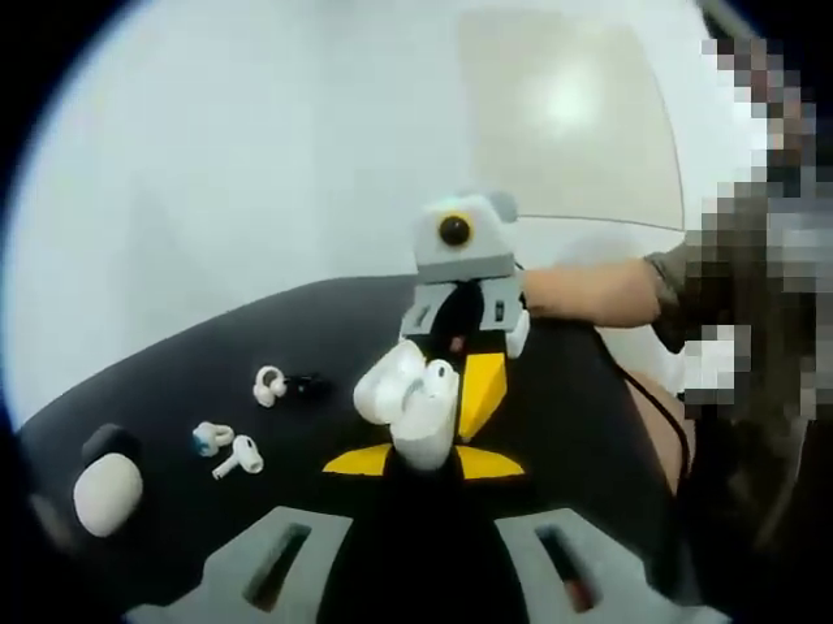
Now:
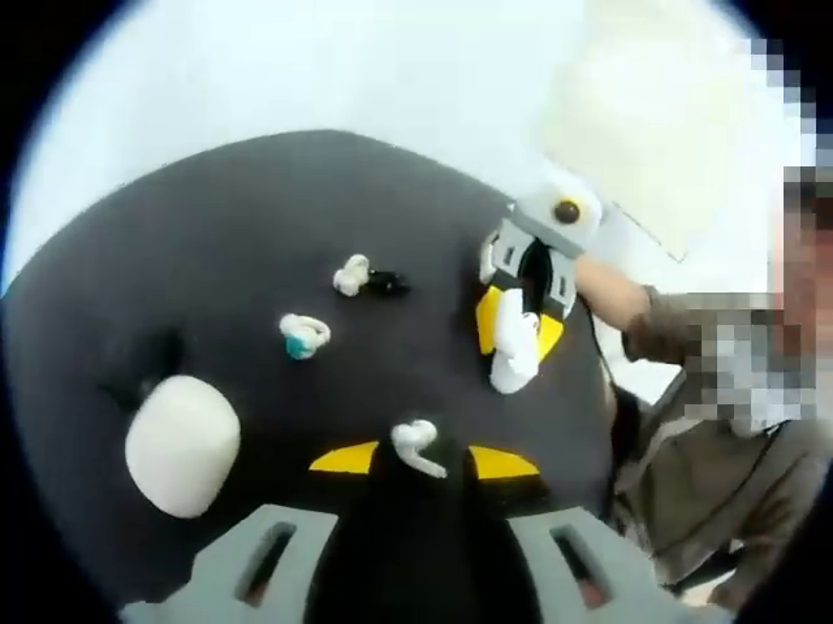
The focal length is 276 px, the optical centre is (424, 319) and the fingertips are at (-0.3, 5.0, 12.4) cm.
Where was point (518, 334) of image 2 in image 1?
[390, 391]
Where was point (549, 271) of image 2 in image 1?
[481, 305]
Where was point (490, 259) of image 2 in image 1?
[401, 331]
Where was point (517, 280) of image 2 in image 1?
[429, 335]
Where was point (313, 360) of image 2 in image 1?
[217, 458]
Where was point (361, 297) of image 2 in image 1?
[281, 405]
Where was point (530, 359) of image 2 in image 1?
[431, 415]
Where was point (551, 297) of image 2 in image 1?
[481, 329]
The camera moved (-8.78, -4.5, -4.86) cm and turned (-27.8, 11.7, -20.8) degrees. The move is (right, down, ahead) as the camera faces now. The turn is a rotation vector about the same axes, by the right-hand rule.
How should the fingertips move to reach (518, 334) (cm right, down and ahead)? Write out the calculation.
In image 1: (390, 391)
Lens distortion: small
With the camera's turn undone = (390, 391) rotated by (27.8, -11.7, 20.8) degrees = (330, 228)
Parallax in x = 330 − 518 = -188 px
Pixels from centre = 330 − 424 = -94 px
Depth = (focal length × move right − pixels from centre × move ahead) ÷ parallax = (276 × (-8.78) − (-94) × (-4.86)) ÷ (-188) = (-2423.28 − 456.84) ÷ (-188) = -2880.12 ÷ (-188) = 15.3 cm
Right of the camera ≈ 5.4 cm
Down from the camera ≈ 0.9 cm
Offset = (right, down, depth) − fingertips = (5.4, 0.9, 15.3) − (-0.3, 5.0, 12.4) = (5.7, -4.1, 2.9) cm
Is that point where the fingertips would close? no
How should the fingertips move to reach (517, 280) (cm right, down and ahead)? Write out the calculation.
In image 1: (429, 335)
Lens distortion: small
With the camera's turn undone = (429, 335) rotated by (27.8, -11.7, 20.8) degrees = (390, 185)
Parallax in x = 390 − 517 = -127 px
Pixels from centre = 390 − 424 = -34 px
Depth = (focal length × move right − pixels from centre × move ahead) ÷ parallax = (276 × (-8.78) − (-34) × (-4.86)) ÷ (-127) = (-2423.28 − 165.24) ÷ (-127) = -2588.52 ÷ (-127) = 20.4 cm
Right of the camera ≈ 7.1 cm
Down from the camera ≈ -3.0 cm
Offset = (right, down, depth) − fingertips = (7.1, -3.0, 20.4) − (-0.3, 5.0, 12.4) = (7.4, -8.0, 8.0) cm
Is that point where the fingertips would close? no
